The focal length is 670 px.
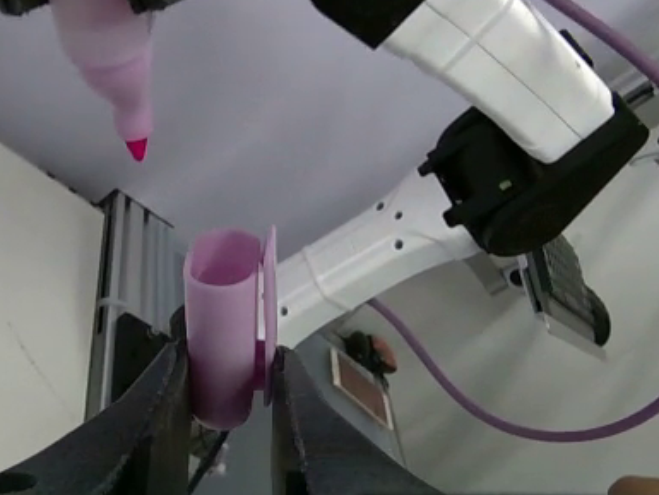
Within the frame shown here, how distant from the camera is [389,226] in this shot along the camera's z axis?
1.603 feet

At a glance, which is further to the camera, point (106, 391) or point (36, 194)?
point (36, 194)

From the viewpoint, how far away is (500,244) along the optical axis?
1.545 ft

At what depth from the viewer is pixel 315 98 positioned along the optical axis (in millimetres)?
763

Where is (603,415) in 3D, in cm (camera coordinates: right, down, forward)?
(61.8, 38.2, 156.3)

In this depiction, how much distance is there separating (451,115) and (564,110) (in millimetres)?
427

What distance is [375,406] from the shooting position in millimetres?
1043

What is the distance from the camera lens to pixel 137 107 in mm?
114

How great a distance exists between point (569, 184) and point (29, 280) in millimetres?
451

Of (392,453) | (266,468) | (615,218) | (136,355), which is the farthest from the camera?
(615,218)

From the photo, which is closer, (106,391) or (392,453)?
(106,391)

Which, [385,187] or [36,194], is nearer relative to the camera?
[36,194]

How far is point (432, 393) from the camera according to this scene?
4.276ft

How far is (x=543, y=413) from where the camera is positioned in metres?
1.50

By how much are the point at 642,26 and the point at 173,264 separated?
61.0cm

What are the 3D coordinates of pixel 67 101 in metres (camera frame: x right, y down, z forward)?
(-0.279, -0.156, 0.698)

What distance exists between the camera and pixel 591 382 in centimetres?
145.7

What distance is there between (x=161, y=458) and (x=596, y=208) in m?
1.09

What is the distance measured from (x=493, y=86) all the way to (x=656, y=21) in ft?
1.82

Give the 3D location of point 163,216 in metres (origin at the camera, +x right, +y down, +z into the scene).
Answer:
(-0.209, -0.039, 0.829)

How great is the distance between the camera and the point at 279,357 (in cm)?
13.8

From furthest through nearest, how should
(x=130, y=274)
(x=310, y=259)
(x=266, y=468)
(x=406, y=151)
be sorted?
(x=406, y=151) > (x=130, y=274) > (x=310, y=259) > (x=266, y=468)

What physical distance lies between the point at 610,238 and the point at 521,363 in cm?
33.3
